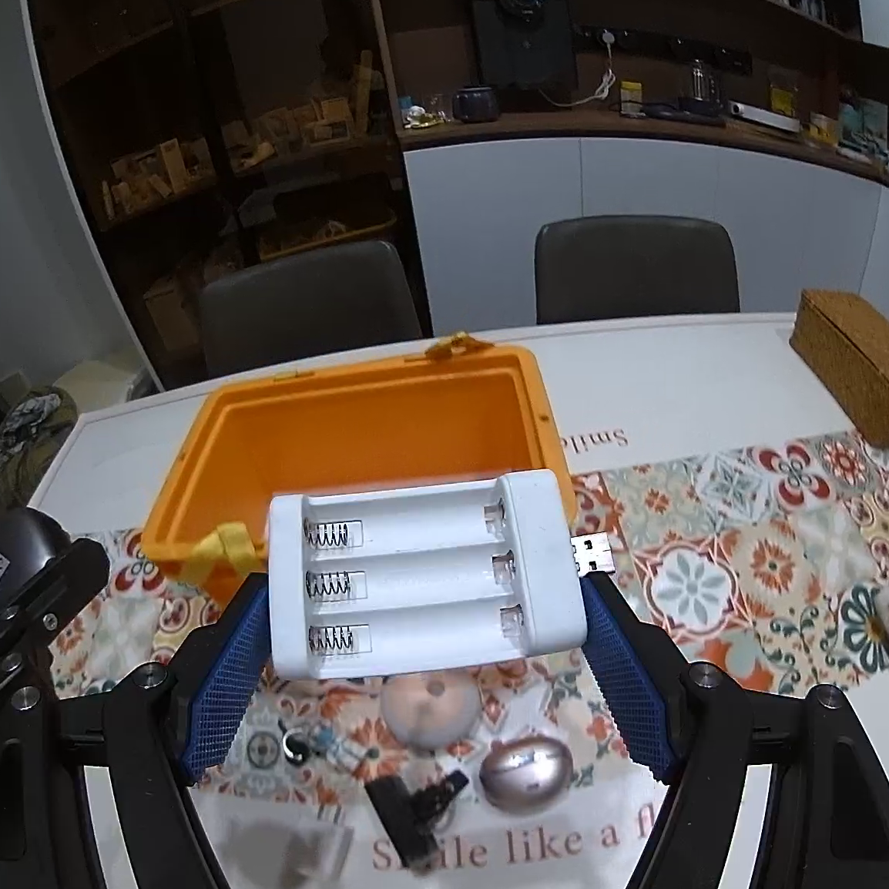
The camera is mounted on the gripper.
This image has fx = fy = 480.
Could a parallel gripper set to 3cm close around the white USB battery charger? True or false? False
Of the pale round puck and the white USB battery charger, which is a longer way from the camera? The pale round puck
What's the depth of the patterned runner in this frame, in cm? 36.8cm
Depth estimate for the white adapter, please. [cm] 24.4cm
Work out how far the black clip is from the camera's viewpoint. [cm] 25.6cm
